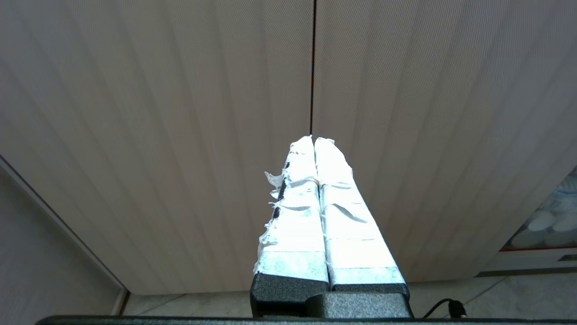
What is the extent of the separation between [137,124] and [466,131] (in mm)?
432

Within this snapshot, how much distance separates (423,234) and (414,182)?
0.167 metres

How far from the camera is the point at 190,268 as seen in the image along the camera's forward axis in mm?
634

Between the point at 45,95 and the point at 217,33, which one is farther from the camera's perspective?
the point at 45,95

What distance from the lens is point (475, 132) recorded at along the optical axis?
40.0 cm

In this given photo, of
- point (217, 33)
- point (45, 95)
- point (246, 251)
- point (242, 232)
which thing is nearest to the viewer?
point (217, 33)

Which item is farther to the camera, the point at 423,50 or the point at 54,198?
the point at 54,198

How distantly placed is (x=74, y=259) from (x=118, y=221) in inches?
7.40

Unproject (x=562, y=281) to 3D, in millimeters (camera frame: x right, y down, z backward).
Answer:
(708, 296, -761)

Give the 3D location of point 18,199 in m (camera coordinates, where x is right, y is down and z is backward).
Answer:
(-0.439, 0.053, -0.482)

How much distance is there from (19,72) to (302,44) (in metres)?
0.310

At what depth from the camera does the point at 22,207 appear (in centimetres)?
48.9

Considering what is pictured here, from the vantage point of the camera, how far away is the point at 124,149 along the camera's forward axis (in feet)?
1.314

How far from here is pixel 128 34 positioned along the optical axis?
29.8 centimetres

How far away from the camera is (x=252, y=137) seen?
1.280 ft

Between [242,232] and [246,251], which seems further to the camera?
[246,251]

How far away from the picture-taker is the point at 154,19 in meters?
0.288

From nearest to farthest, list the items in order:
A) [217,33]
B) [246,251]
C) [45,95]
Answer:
1. [217,33]
2. [45,95]
3. [246,251]

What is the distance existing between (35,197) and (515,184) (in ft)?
2.621

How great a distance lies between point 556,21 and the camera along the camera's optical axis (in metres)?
0.303

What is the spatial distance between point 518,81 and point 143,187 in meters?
0.522

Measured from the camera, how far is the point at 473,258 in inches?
25.74

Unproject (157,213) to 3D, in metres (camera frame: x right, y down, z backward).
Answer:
(-0.220, 0.078, -0.497)
